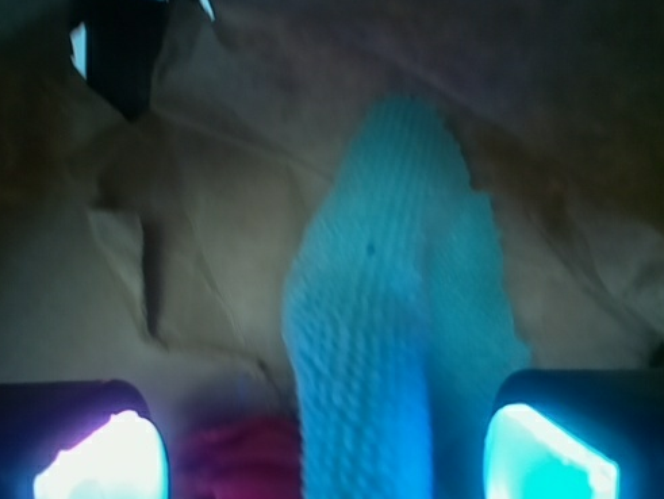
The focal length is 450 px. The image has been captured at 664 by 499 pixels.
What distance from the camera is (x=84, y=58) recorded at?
10.8cm

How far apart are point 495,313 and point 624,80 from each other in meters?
0.053

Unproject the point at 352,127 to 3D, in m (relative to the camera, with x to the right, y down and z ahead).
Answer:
(0.005, -0.032, 0.118)

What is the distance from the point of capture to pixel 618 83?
0.085 meters

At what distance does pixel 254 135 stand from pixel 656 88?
0.092m

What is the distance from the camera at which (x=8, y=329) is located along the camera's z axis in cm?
10.5

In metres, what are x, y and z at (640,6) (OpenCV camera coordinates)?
(0.051, -0.040, 0.071)

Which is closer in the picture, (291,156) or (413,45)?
(413,45)

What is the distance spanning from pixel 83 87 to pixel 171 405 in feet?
0.283

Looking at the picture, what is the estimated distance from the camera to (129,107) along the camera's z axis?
11.9cm

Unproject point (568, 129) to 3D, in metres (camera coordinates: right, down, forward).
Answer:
(0.053, -0.027, 0.100)

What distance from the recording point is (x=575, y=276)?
0.400 ft

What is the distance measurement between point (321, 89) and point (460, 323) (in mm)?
67

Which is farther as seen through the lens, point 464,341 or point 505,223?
point 505,223

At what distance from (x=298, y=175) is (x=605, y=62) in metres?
0.076

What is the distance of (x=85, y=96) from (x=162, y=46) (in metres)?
0.025

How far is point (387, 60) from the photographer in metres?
0.104

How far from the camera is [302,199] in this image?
125 millimetres

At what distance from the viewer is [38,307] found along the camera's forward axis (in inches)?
4.27

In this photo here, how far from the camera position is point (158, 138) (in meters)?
0.121
